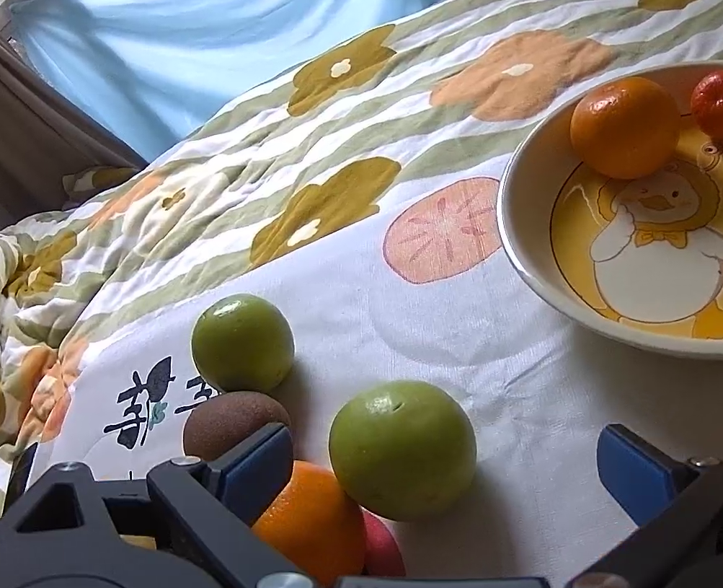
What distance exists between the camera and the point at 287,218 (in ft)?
2.628

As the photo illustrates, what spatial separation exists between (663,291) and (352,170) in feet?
2.039

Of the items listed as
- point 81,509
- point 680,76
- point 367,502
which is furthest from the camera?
point 680,76

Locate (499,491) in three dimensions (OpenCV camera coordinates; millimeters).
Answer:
(51, 75, 190)

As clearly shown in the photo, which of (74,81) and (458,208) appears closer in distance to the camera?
(458,208)

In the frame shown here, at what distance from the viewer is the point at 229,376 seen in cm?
26.7

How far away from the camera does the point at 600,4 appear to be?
807mm

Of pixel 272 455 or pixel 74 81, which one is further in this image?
pixel 74 81

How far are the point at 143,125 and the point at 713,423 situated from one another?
1.775m

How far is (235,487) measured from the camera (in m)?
0.104

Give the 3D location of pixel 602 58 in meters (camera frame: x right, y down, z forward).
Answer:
(0.350, -0.359, 0.694)

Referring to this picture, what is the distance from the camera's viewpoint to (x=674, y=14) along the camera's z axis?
26.73 inches

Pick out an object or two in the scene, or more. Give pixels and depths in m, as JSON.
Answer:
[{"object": "white printed cloth", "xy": [505, 365], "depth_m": 0.225}]

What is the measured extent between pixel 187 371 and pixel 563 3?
3.052 feet

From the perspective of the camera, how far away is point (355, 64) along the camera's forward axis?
1082 millimetres

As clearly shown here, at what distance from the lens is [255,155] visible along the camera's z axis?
1057 millimetres

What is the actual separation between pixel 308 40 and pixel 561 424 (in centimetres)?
152.3

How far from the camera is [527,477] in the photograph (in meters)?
0.187
